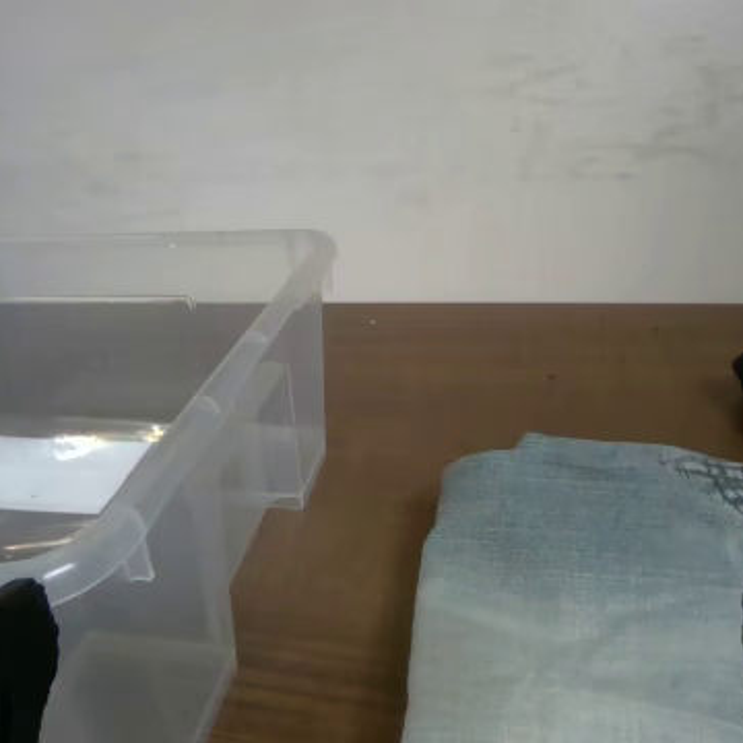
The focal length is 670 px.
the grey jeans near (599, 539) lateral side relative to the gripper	right
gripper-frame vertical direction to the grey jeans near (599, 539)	down
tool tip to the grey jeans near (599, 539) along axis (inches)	5.8
